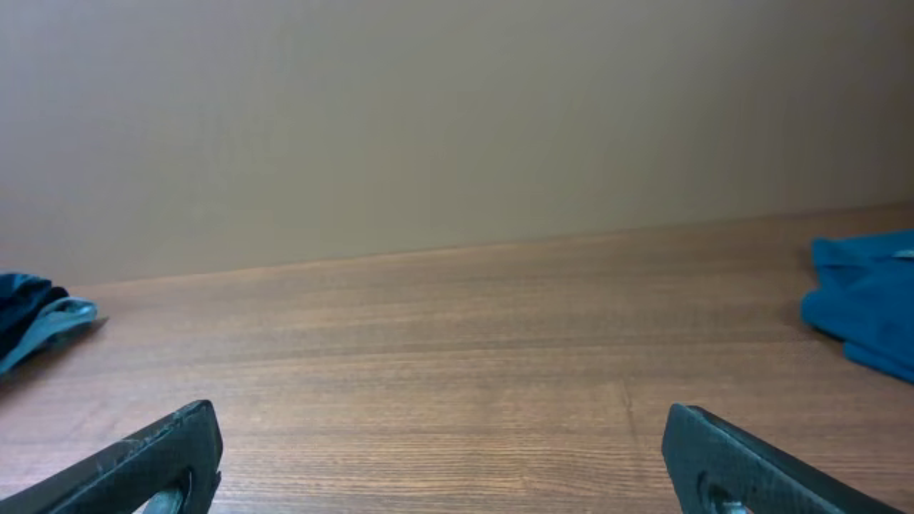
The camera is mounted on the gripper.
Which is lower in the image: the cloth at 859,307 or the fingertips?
The fingertips.
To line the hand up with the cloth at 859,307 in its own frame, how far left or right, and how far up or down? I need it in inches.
Right by 12.2 inches, down by 4.4 inches.
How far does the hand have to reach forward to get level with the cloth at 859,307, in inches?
9.2 inches.
